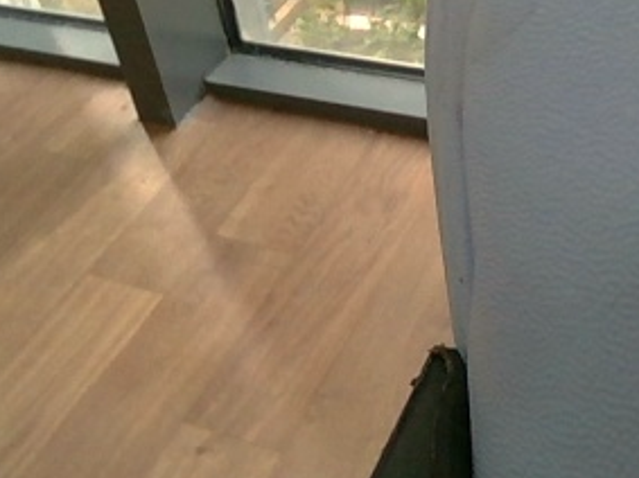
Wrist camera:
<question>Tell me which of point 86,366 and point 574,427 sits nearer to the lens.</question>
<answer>point 574,427</answer>
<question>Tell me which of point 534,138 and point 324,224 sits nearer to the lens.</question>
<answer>point 534,138</answer>
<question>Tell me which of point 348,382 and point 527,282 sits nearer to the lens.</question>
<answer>point 527,282</answer>
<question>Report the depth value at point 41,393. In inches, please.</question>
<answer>~36.1 inches</answer>
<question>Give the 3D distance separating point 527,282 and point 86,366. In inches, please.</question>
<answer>~35.7 inches</answer>
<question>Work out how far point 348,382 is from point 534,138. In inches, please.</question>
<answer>~31.4 inches</answer>
